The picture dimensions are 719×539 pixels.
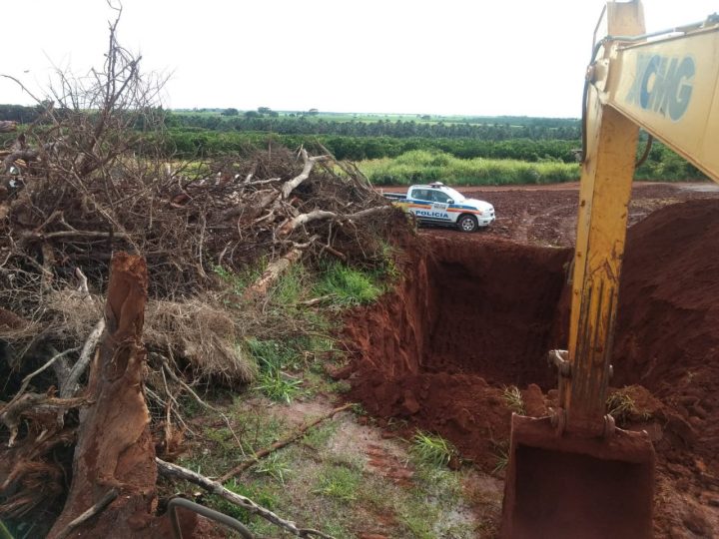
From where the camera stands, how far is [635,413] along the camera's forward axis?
5074 millimetres

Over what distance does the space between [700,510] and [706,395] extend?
1728 mm

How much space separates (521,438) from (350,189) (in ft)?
29.3

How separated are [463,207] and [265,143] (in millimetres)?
6303

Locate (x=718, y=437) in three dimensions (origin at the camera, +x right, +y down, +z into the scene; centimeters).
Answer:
(332, 156, 472)

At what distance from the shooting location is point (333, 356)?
6.49 meters

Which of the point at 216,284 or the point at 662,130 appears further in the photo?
the point at 216,284

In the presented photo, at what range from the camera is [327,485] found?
4281 mm

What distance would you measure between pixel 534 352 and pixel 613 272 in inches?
352

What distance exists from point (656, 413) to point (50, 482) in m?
5.32

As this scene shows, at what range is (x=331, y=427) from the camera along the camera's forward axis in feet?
16.7

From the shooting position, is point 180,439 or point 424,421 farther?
point 424,421

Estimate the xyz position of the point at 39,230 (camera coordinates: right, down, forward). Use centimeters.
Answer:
(-362, -45, 577)

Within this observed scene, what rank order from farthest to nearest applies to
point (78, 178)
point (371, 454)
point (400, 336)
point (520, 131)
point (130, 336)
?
1. point (520, 131)
2. point (400, 336)
3. point (78, 178)
4. point (371, 454)
5. point (130, 336)

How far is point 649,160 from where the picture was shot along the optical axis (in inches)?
1171

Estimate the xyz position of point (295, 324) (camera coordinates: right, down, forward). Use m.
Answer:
(-0.84, 0.72, 6.62)

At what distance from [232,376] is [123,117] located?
3479 mm

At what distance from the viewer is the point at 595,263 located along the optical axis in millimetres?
3023

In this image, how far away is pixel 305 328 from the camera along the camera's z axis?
22.2 feet

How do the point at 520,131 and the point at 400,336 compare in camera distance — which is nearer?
the point at 400,336

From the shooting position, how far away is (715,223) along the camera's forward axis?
346 inches

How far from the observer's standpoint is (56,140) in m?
6.08

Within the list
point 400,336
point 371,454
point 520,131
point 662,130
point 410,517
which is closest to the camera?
point 662,130
